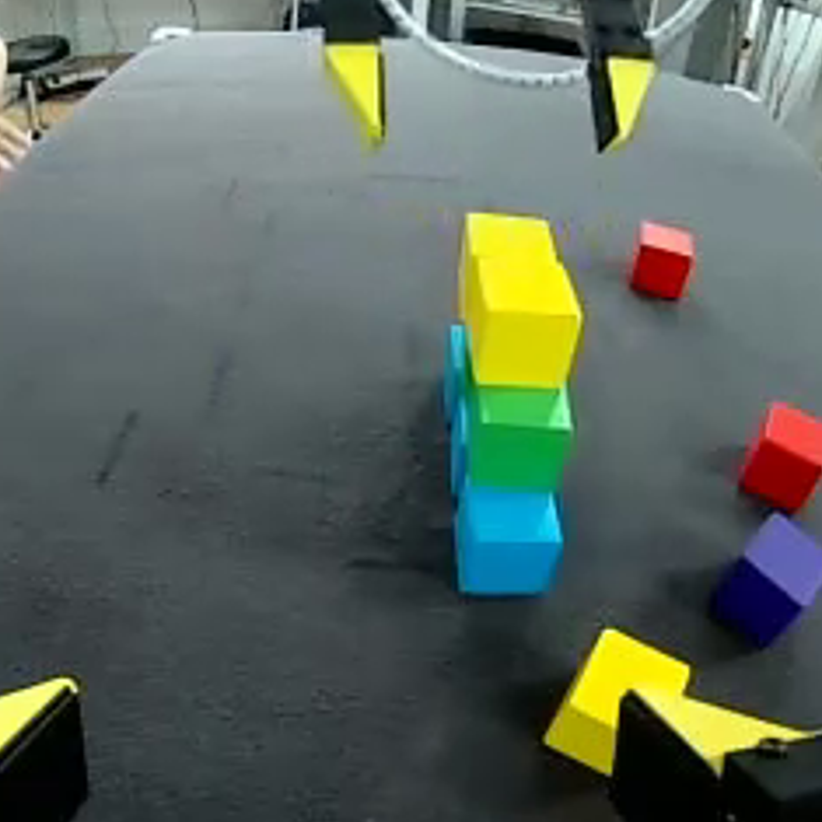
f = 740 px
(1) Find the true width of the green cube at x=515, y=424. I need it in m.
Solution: Approx. 0.032 m.
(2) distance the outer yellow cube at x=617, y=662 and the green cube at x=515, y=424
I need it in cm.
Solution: Approx. 7.9 cm.
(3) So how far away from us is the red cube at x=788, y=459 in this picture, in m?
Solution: Approx. 0.264 m.
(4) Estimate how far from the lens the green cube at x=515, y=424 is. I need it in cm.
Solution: Approx. 22.3 cm.
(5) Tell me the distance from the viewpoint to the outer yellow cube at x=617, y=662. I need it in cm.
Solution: Approx. 19.8 cm.
